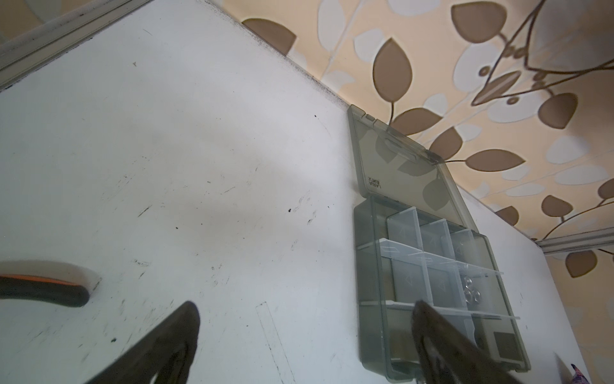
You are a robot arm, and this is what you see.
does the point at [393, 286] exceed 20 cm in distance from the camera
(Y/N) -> Y.
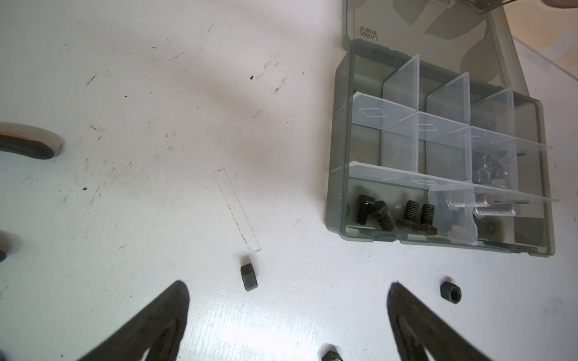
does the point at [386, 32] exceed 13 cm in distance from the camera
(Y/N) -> Y.
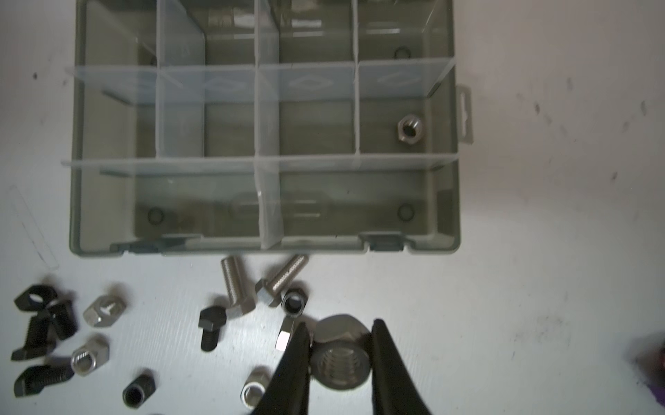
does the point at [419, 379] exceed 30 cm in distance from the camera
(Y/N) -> N.
